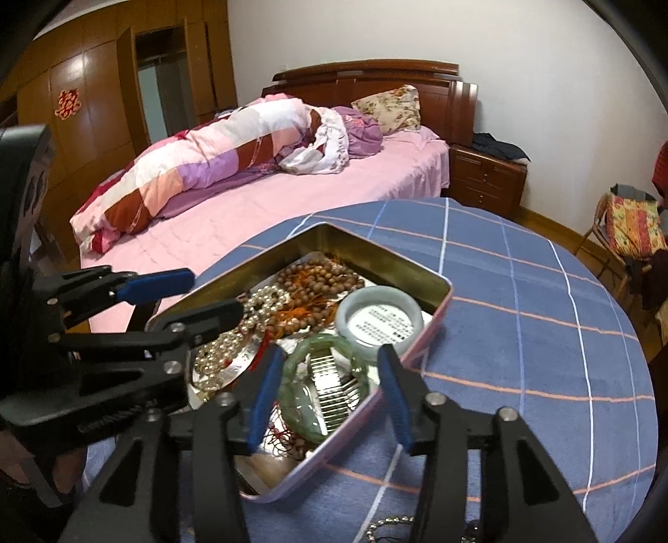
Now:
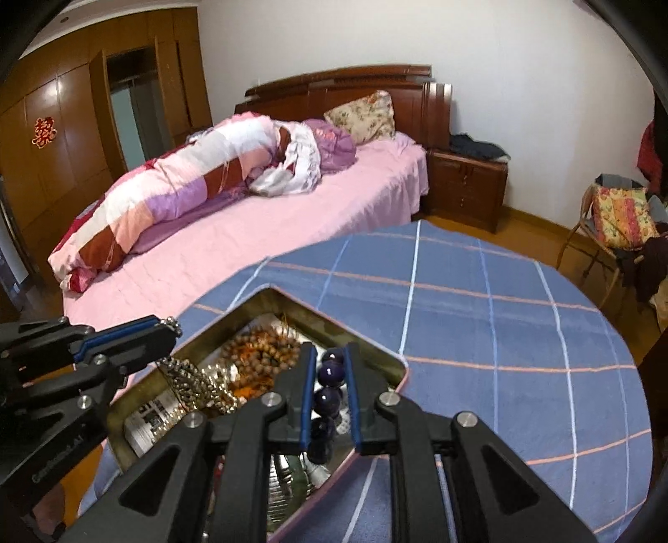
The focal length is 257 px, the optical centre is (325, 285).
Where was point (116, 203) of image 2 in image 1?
[146, 168]
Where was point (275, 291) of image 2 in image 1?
[331, 227]
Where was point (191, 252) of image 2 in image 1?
[221, 217]
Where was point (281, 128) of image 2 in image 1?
[312, 111]
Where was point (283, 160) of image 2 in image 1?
[313, 141]
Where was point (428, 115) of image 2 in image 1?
[453, 112]
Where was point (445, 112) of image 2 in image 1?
[470, 111]
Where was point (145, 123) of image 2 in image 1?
[169, 101]
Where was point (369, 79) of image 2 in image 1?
[397, 73]
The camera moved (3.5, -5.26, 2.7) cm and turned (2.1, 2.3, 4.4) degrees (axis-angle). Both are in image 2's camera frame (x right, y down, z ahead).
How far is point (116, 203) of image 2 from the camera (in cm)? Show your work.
Match in image 1: (146, 168)
Lens distortion: too large to triangulate
Depth by eye ≈ 62.2 cm
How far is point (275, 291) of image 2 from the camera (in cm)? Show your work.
Match in image 1: (331, 227)
Lens distortion: small
Without the rotation = (331, 227) rotated by (-2.1, -2.3, -4.4) degrees = (317, 237)
Shift in y = 237 − 291 = -54 px
Pixels from centre = 237 − 285 = -48 px
Depth = (focal length × move down − pixels from centre × move ahead) ÷ shift = (257 × (-5.26) − (-48) × 2.7) ÷ (-54) = (-1351.82 − (-129.6)) ÷ (-54) = -1222.22 ÷ (-54) = 22.6 cm
